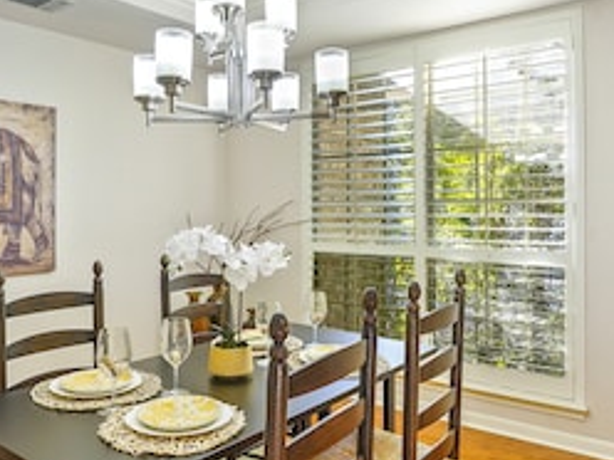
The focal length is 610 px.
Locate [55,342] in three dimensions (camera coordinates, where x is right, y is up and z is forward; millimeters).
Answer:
(-916, -409, 2149)

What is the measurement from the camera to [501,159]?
3.42 metres

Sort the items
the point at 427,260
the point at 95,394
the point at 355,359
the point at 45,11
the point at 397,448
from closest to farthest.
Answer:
1. the point at 355,359
2. the point at 95,394
3. the point at 397,448
4. the point at 45,11
5. the point at 427,260

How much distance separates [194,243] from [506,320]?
215cm

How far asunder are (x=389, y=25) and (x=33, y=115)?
6.80ft

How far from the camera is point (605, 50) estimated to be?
3140 mm

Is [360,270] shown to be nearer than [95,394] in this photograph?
No

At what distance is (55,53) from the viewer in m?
3.49

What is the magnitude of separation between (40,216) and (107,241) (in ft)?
1.64

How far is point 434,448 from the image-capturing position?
6.27 ft

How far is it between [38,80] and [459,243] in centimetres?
259

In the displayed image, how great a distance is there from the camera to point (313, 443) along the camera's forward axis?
1.30 meters

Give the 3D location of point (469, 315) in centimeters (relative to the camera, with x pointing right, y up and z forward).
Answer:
(91, -49, 356)

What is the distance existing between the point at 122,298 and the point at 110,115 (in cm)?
117

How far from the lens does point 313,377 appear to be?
1.28 m

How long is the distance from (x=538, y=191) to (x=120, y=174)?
2490 mm

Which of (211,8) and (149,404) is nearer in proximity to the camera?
(149,404)

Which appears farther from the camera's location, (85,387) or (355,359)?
(85,387)

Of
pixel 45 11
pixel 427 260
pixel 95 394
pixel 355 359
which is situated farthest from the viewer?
pixel 427 260

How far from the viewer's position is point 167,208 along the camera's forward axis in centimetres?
417

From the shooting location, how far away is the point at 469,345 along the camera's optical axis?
11.7 feet

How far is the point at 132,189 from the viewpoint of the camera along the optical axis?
3938mm

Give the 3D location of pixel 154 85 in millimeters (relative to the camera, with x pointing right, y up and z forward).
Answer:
(-554, 515, 2154)
